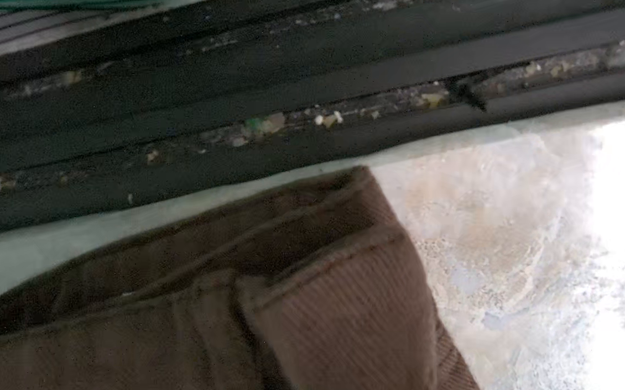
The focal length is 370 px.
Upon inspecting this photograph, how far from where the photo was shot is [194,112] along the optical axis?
0.16 m

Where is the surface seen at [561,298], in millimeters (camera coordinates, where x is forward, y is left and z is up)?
(109, -83, -32)

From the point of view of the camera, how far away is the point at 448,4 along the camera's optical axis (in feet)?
0.49

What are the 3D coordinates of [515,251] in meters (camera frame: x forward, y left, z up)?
(0.111, -0.066, -0.017)

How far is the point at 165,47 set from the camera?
0.625 feet

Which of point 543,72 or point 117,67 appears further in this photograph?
point 117,67

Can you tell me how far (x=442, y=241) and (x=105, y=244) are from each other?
0.393ft

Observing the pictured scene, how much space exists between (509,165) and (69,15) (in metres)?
0.19

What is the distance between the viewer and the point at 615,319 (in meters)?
0.10

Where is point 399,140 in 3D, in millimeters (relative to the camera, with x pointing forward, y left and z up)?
(132, -32, 18)

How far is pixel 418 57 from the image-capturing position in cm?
12.9

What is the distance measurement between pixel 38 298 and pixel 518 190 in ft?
0.57

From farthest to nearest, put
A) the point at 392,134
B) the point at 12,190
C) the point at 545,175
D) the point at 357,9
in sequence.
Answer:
the point at 12,190 → the point at 357,9 → the point at 392,134 → the point at 545,175

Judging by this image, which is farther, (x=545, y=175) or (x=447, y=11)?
(x=447, y=11)

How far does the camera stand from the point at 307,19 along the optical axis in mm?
170

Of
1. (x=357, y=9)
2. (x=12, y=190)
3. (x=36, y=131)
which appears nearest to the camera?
(x=357, y=9)

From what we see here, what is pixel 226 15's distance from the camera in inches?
6.93

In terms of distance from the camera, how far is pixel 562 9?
0.445 feet

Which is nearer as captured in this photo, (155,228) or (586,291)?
(586,291)

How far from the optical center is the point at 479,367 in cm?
12.0

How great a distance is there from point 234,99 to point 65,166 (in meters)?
0.08

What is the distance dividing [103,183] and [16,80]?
83 mm

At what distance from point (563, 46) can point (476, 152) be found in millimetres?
48
